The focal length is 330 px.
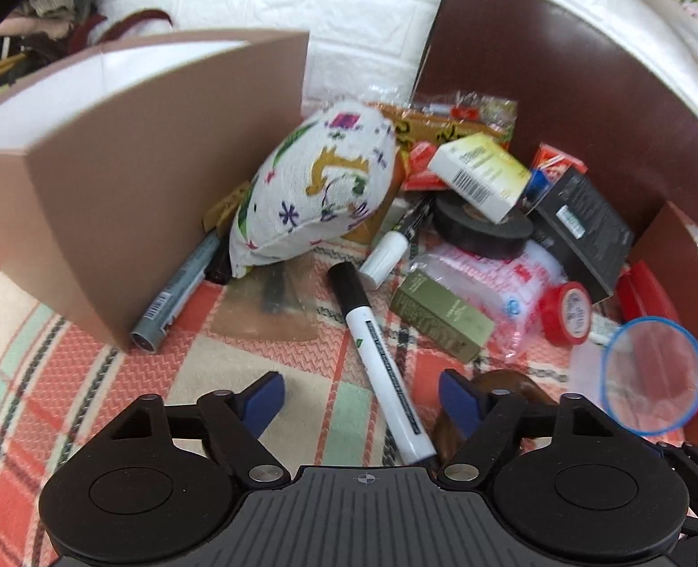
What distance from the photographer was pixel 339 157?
0.136 m

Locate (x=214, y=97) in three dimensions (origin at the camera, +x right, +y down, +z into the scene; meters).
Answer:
(-0.075, -0.102, 0.151)

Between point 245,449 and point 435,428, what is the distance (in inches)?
4.45

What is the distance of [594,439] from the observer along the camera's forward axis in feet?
0.183

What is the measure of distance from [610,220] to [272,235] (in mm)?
298

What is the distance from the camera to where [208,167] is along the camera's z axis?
176 millimetres

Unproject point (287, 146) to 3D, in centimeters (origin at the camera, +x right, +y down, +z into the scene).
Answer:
(-3.2, -7.1, 16.1)

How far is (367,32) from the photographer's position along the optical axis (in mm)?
282

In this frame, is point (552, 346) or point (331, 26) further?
point (331, 26)

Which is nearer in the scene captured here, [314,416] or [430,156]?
[314,416]

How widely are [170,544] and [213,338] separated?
0.455 feet

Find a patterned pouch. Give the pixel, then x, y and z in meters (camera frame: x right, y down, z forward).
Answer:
[315, 186], at (-0.014, -0.039, 0.129)

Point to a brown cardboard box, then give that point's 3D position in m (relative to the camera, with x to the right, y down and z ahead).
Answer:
[128, 173], at (-0.093, -0.047, 0.112)

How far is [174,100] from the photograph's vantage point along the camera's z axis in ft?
0.399

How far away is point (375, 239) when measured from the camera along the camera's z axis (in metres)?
0.246

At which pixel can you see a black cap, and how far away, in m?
(349,288), 0.195 m

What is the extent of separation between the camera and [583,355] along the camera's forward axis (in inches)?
7.79

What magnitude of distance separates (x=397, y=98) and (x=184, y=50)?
0.796 feet

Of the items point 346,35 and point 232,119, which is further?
point 346,35

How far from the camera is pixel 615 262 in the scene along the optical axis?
0.222 m
